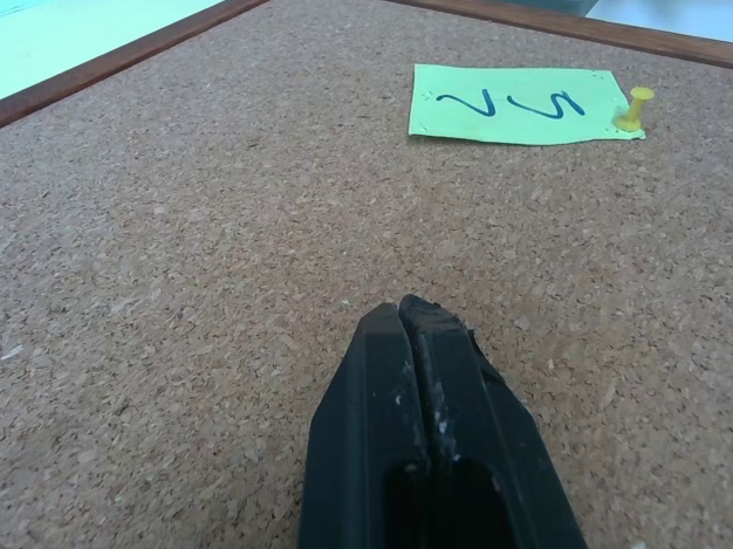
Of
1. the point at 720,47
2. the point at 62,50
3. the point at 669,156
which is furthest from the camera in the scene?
the point at 62,50

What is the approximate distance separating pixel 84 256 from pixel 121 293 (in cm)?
2.1

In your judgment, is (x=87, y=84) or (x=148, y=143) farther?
(x=87, y=84)

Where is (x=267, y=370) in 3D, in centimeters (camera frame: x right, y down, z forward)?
(-2.2, 2.2, 10.3)

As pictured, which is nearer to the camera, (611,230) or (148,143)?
(611,230)

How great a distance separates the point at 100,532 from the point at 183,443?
0.80 inches

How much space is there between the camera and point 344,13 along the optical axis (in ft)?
0.765

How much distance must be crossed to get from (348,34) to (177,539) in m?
0.211

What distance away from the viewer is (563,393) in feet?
0.315

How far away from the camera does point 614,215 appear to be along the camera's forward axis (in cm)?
12.8

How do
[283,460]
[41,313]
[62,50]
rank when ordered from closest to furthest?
1. [283,460]
2. [41,313]
3. [62,50]

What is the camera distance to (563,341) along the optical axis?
0.104m

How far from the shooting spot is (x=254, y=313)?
11.3 centimetres

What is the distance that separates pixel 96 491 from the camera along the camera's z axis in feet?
0.289

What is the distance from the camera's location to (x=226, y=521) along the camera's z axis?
8.4 centimetres

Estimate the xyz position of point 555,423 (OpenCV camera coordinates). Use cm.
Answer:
(3.8, 3.0, 9.2)

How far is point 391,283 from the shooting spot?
4.61 inches

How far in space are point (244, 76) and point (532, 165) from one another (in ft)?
0.409

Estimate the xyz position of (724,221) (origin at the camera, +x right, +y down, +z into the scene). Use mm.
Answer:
(97, -14, 124)

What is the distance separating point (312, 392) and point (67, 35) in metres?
0.251

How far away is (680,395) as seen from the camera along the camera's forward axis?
9.4 cm

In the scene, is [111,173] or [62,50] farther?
[62,50]

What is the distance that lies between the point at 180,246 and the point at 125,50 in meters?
0.147
